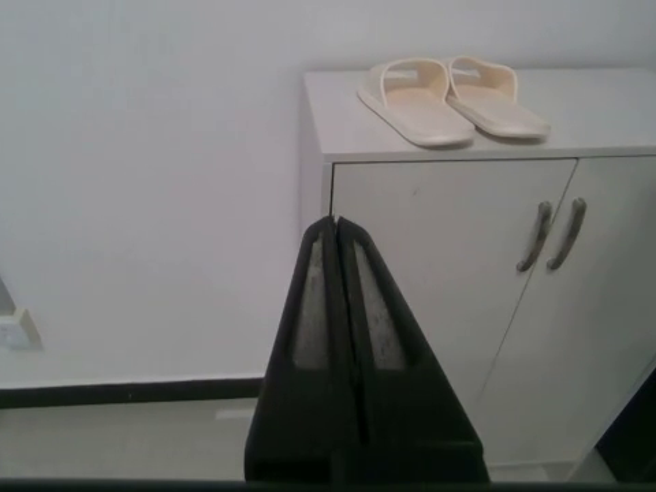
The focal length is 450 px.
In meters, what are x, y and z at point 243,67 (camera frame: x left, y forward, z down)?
(0.135, 0.701, -0.284)

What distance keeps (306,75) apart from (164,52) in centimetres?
22.2

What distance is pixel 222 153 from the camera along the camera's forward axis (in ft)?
2.532

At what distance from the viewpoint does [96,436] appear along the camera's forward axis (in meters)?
1.032

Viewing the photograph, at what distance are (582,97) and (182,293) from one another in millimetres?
791

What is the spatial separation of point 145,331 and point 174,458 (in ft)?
1.036

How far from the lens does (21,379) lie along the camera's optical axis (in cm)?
101.6

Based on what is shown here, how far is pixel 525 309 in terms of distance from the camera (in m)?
0.644

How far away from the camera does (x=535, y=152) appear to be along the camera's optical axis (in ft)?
1.625

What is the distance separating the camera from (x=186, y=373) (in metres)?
1.079

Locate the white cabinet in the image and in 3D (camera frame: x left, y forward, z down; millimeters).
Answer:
(438, 274), at (-139, 577, 36)

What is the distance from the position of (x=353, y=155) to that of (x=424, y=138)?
7.6 centimetres

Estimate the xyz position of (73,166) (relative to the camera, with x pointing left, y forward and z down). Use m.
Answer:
(0.443, 0.743, -0.139)

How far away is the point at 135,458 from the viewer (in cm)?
100.9

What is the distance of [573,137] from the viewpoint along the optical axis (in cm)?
52.5

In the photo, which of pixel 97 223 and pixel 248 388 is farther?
pixel 248 388

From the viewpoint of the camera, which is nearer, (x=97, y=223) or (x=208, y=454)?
(x=97, y=223)
